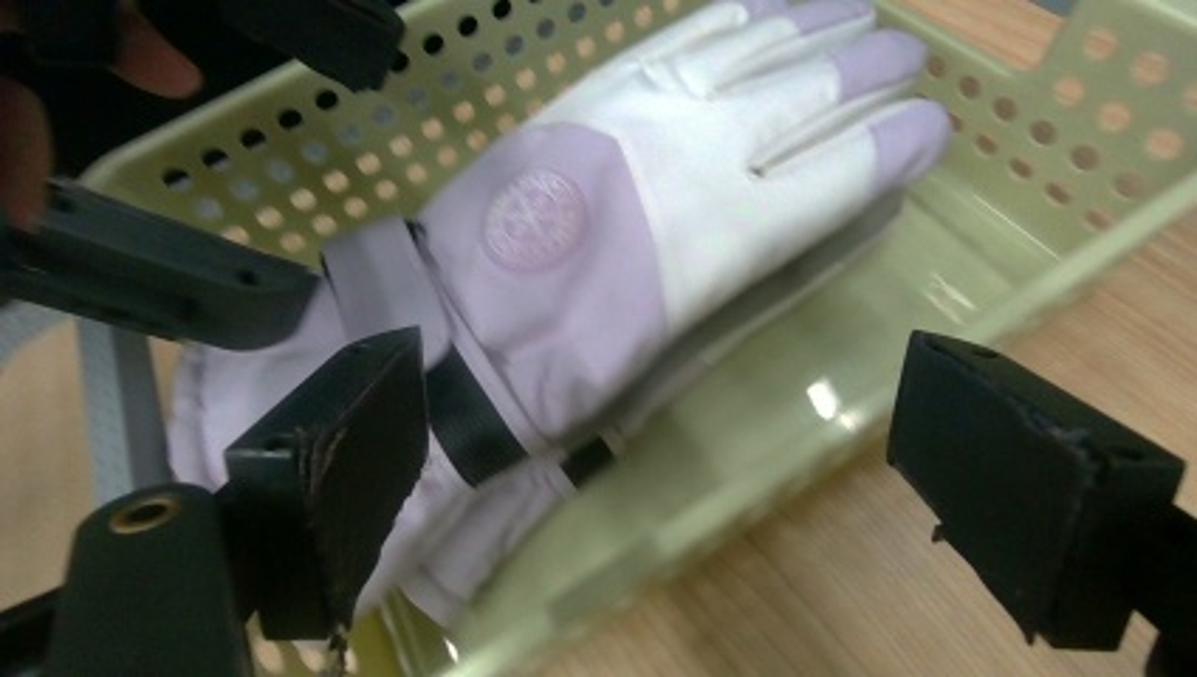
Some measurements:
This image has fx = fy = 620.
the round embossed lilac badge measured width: 3 cm.
